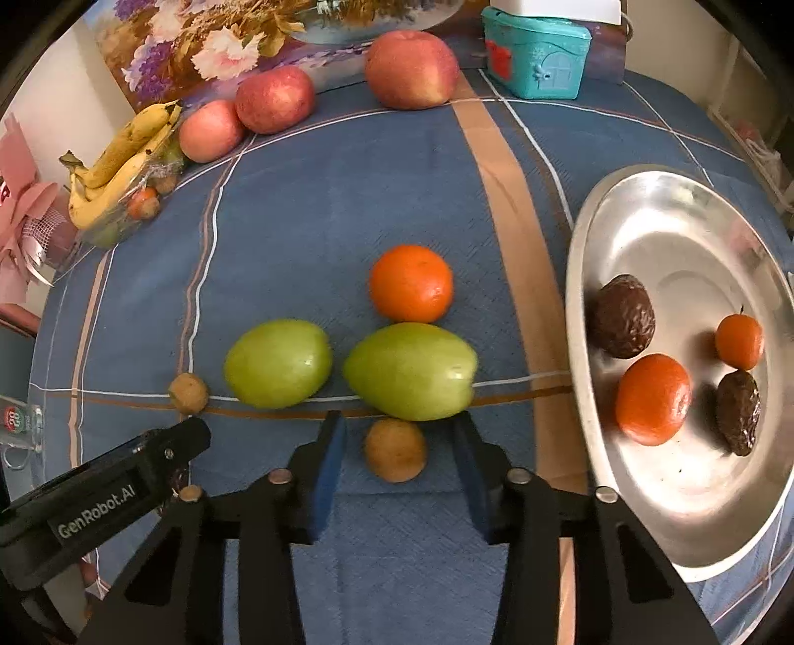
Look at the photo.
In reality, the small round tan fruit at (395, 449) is 2.4 cm wide.
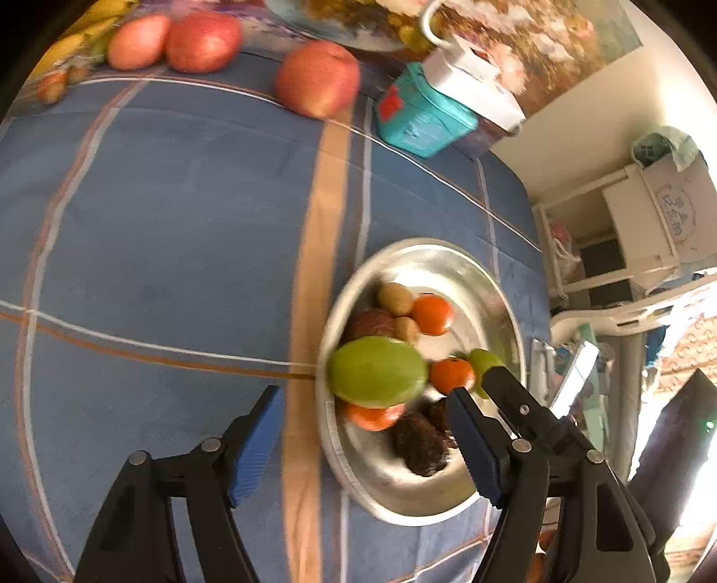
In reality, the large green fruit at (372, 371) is 3.8 cm wide.
